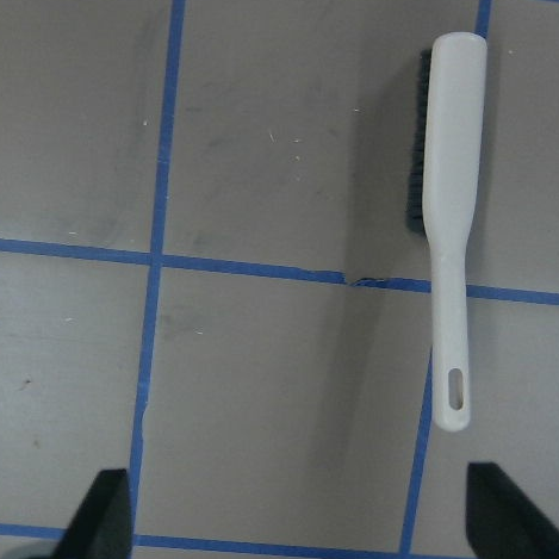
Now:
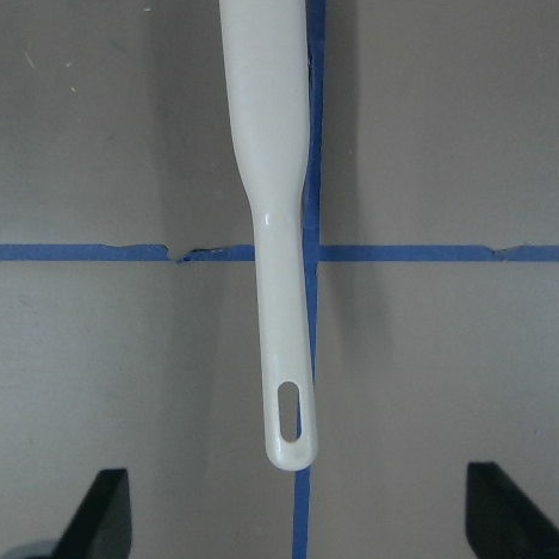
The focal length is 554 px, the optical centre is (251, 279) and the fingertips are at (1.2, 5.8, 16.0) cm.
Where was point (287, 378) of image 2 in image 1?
[455, 365]
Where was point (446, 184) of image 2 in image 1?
[545, 248]
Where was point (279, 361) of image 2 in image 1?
[450, 353]
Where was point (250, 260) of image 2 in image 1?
[403, 289]
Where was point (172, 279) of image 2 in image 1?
[345, 297]
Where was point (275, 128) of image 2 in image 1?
[455, 198]
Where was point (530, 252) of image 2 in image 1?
out of view
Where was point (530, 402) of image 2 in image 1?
out of view
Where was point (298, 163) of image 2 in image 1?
[466, 223]
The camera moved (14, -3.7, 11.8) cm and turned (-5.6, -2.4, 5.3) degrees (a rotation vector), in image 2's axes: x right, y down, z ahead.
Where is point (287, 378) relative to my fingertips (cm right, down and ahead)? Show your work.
Same point in image 1: (455, 365)
Lens distortion: small
Without the rotation = (455, 365) rotated by (5.6, 2.4, -5.3) degrees = (485, 291)
Disparity in x = 485 − 287 = 198 px
Pixels from centre = 485 − 251 = 234 px
Depth = (focal length × move right − pixels from centre × move ahead) / disparity = (554 × 14 − 234 × 11.8) / 198 = (7756 − 2761.2) / 198 = 4994.8 / 198 = 25.2 cm
Right of the camera = (x − centre x) × depth / focal length = (287 − 251) × 25.2 / 554 = 1.6 cm
Down from the camera = (y − centre y) × depth / focal length = (378 − 279) × 25.2 / 554 = 4.5 cm
Offset = (right, down, depth) − fingertips = (1.6, 4.5, 25.2) − (1.2, 5.8, 16.0) = (0.4, -1.3, 9.2) cm
Between the fingers? no
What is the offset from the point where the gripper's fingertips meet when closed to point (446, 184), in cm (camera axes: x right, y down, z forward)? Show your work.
Same point in image 1: (545, 248)
Lens distortion: small
Without the rotation = (545, 248) rotated by (5.6, 2.4, -5.3) degrees = (573, 163)
Disparity in x = 573 − 446 = 127 px
Pixels from centre = 573 − 251 = 322 px
Depth = (focal length × move right − pixels from centre × move ahead) / disparity = (554 × 14 − 322 × 11.8) / 127 = (7756 − 3799.6) / 127 = 3956.4 / 127 = 31.2 cm
Right of the camera = (x − centre x) × depth / focal length = (446 − 251) × 31.2 / 554 = 11.0 cm
Down from the camera = (y − centre y) × depth / focal length = (184 − 279) × 31.2 / 554 = -5.4 cm
Offset = (right, down, depth) − fingertips = (11.0, -5.4, 31.2) − (1.2, 5.8, 16.0) = (9.8, -11.2, 15.2) cm
Between the fingers? no
